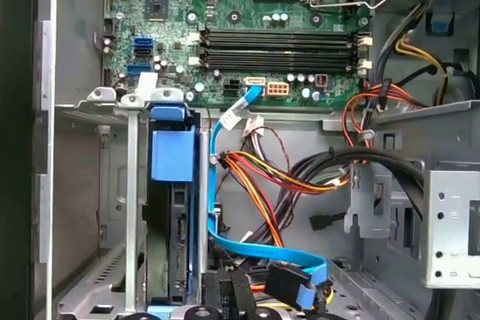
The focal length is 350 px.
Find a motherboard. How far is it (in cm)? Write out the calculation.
Pixel: (212, 14)
Endpoints: (104, 23), (369, 23)
Size in the image = 369 - 104 = 265 px
Physical size ≈ 24.1 cm
Depth = focal length · physical size / size in the image = 350 · 24.1 / 265 = 31.8 cm
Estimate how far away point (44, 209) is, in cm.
17.3
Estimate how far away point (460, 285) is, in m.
0.178
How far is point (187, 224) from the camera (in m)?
0.191
